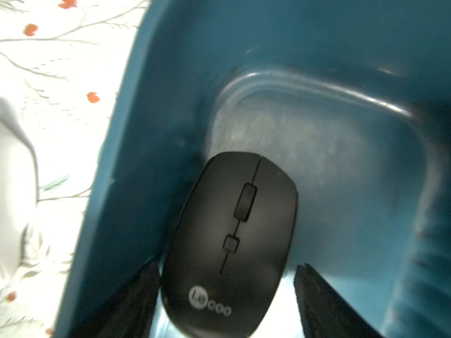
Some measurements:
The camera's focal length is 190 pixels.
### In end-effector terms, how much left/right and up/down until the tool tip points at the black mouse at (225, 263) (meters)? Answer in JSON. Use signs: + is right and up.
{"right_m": -0.003, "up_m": 0.013}

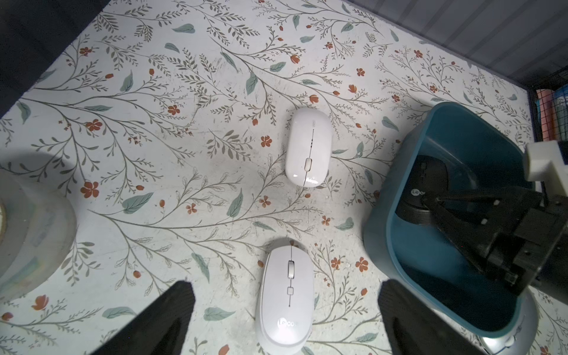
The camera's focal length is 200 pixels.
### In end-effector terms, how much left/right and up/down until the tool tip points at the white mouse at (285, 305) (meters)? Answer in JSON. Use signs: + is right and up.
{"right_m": 0.001, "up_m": -0.116}

